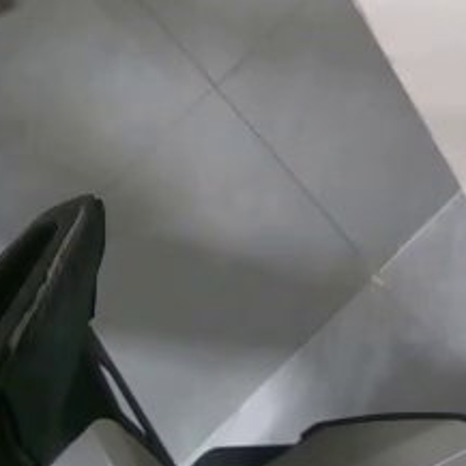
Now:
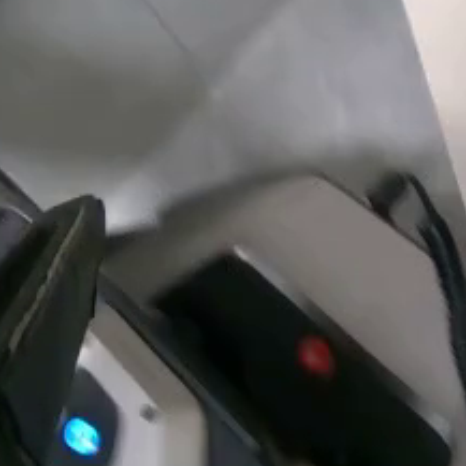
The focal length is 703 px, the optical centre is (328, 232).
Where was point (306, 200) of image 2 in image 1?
[457, 452]
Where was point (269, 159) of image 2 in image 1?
[423, 382]
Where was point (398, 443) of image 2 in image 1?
out of view
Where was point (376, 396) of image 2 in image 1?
out of view
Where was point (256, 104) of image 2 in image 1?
[417, 320]
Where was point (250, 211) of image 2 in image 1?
[395, 456]
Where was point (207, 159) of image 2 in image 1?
[359, 369]
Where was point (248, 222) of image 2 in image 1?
out of view
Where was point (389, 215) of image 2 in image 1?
out of view
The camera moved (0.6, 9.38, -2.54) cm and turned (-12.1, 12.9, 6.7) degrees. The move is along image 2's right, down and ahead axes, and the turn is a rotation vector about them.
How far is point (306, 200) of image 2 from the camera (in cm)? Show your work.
Same point in image 1: (457, 452)
Lens distortion: small
Corrected for the turn = (457, 452) rotated by (12.1, -12.9, -6.7) degrees = (310, 288)
Shift in y = 288 - 200 = 88 px
Pixels from centre = 288 - 232 = 56 px
Depth = (focal length × move down - pixels from centre × move ahead) / shift = (703 × 9.38 - 56 × (-2.54)) / 88 = (6594.14 - (-142.24)) / 88 = 6736.38 / 88 = 76.5 cm
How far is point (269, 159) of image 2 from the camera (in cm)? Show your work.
Same point in image 1: (423, 382)
Lens distortion: small
Corrected for the turn = (423, 382) rotated by (12.1, -12.9, -6.7) degrees = (271, 228)
Shift in y = 228 - 159 = 69 px
Pixels from centre = 228 - 232 = -4 px
Depth = (focal length × move down - pixels from centre × move ahead) / shift = (703 × 9.38 - (-4) × (-2.54)) / 69 = (6594.14 - 10.16) / 69 = 6583.98 / 69 = 95.4 cm
